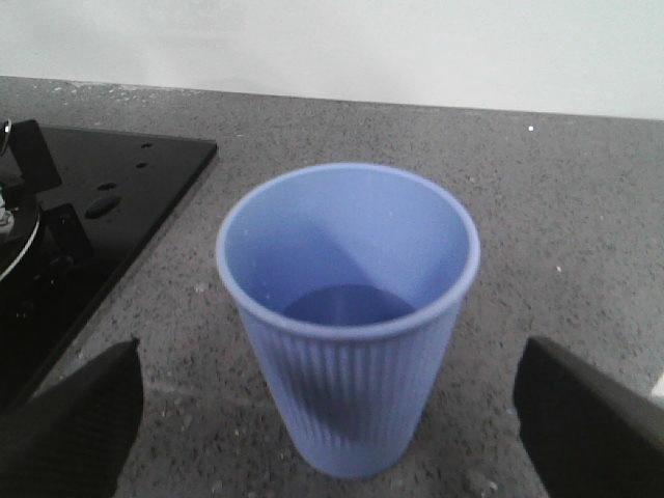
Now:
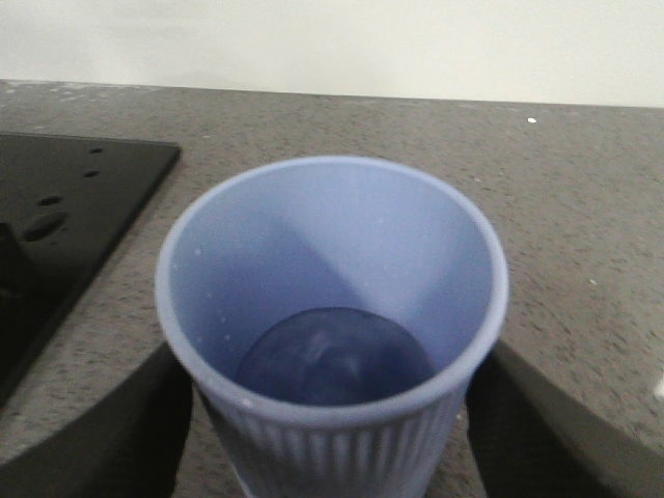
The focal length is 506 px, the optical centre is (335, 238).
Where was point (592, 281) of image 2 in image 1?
[558, 268]
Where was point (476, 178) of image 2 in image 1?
[471, 179]
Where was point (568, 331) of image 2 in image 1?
[529, 308]
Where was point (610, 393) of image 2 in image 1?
hidden
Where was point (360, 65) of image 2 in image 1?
[376, 75]
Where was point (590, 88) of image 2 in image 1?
[586, 100]
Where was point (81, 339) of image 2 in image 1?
[131, 296]
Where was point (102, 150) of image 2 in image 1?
[151, 145]
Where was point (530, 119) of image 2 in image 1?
[529, 127]
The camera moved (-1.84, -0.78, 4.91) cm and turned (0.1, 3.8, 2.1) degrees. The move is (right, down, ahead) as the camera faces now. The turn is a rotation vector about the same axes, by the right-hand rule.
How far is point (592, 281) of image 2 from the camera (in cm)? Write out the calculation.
In image 1: (558, 268)
Lens distortion: small
With the camera's turn undone = (558, 268) rotated by (-0.1, -3.8, -2.1) degrees = (520, 261)
Parallax in x = 520 - 592 = -72 px
Pixels from centre = 520 - 335 = 185 px
Depth = (focal length * move right - pixels from centre * move ahead) / parallax = (506 * (-1.84) - 185 * 4.91) / (-72) = (-931.04 - 908.35) / (-72) = -1839.39 / (-72) = 25.5 cm
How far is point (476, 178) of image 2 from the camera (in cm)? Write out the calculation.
In image 1: (471, 179)
Lens distortion: small
With the camera's turn undone = (471, 179) rotated by (-0.1, -3.8, -2.1) degrees = (433, 177)
Parallax in x = 433 - 476 = -43 px
Pixels from centre = 433 - 335 = 98 px
Depth = (focal length * move right - pixels from centre * move ahead) / parallax = (506 * (-1.84) - 98 * 4.91) / (-43) = (-931.04 - 481.18) / (-43) = -1412.22 / (-43) = 32.8 cm
